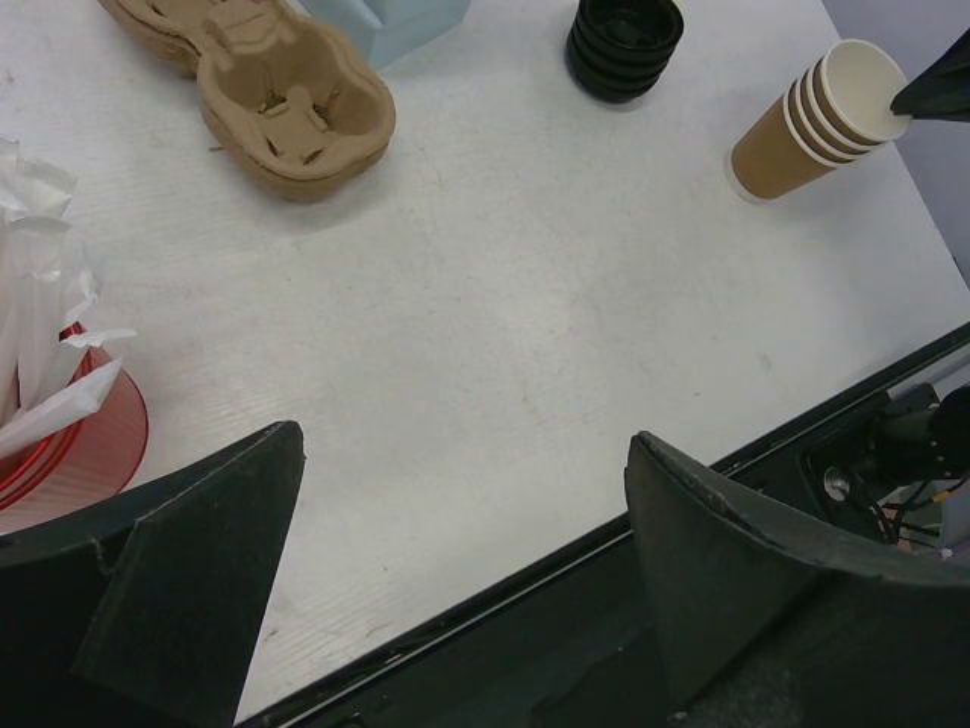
Does the TCP fall short of the red cup after 0.03 meters along its heading? (Y/N) Y.
Side of the red cup with respect to the end effector: left or right? Left.
